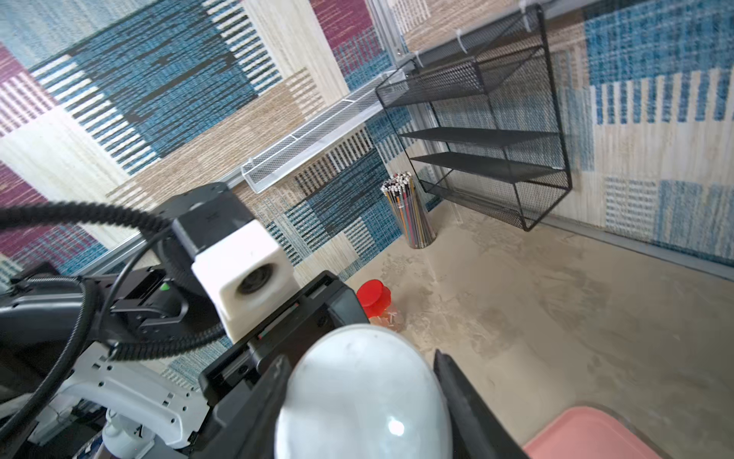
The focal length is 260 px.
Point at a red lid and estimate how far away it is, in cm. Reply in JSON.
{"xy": [373, 293], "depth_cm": 51.3}
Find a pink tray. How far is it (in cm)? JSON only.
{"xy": [585, 434], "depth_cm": 30.6}
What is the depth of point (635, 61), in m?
0.339
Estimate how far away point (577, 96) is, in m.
0.420
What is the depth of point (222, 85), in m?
0.582
